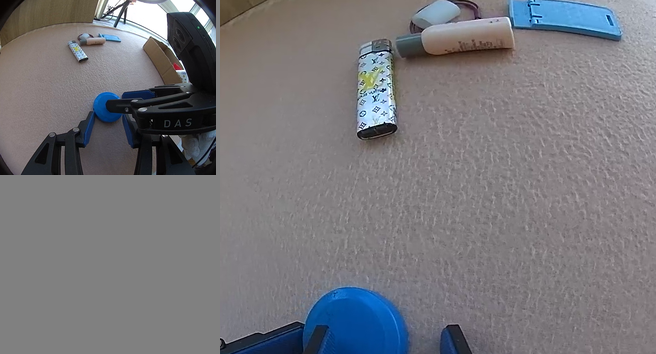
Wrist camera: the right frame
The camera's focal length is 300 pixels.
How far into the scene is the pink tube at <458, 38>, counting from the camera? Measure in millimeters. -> 170
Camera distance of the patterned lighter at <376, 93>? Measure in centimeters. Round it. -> 17
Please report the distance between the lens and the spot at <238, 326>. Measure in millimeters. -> 137
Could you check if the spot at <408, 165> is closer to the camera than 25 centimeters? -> yep
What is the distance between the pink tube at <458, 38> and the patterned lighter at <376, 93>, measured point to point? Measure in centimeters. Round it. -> 6
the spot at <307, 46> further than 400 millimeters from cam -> nope
